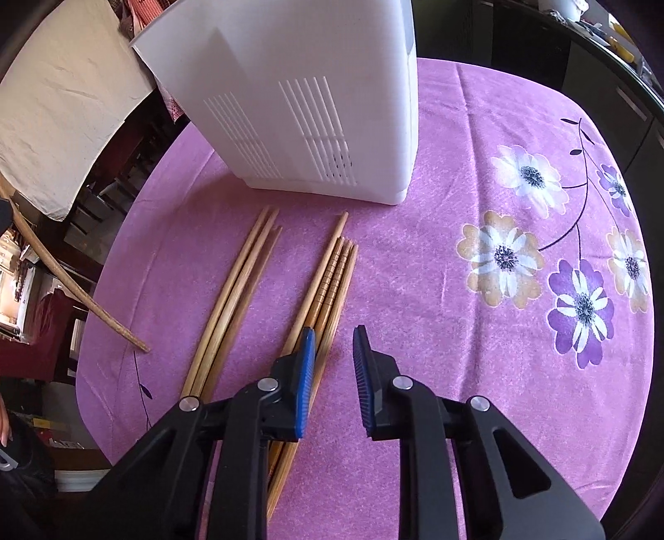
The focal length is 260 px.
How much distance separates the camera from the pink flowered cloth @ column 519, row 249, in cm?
12.9cm
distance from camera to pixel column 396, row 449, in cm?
10.8cm
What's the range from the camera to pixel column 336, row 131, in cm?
11.2cm
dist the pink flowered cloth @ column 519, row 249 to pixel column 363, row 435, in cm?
14.4cm
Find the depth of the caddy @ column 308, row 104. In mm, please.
98mm
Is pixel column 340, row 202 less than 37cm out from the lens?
yep
